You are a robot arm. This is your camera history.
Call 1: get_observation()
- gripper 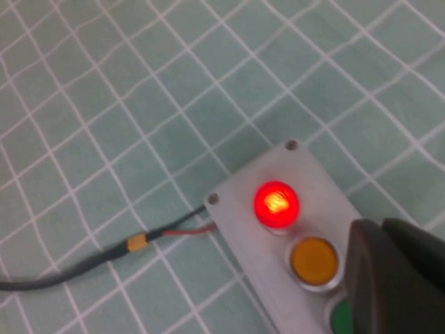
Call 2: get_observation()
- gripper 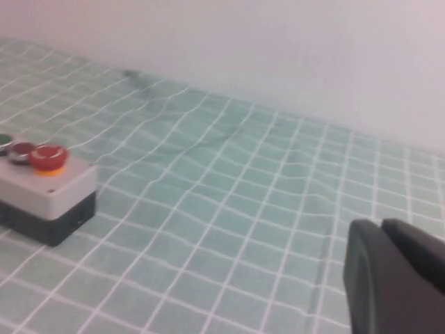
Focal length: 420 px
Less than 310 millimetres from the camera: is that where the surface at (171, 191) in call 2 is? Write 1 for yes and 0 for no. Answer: 0
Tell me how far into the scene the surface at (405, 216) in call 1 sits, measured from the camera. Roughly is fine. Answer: 294 millimetres.
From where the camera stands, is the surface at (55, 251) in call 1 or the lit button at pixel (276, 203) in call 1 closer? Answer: The lit button at pixel (276, 203) in call 1.
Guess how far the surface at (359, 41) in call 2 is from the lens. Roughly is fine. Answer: 725 millimetres.
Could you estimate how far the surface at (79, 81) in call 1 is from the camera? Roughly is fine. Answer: 423 millimetres.
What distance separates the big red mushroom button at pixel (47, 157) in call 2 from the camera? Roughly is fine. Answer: 431 millimetres.
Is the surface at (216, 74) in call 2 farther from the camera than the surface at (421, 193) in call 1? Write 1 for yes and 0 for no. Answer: 1
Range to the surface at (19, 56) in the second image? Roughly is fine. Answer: 913 millimetres.
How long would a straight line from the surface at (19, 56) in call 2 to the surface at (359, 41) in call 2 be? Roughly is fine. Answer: 695 millimetres.
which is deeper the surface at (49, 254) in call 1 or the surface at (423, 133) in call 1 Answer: The surface at (49, 254) in call 1.
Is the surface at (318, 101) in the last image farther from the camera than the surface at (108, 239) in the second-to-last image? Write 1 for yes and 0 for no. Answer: 1
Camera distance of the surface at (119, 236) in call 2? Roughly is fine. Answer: 470 millimetres.
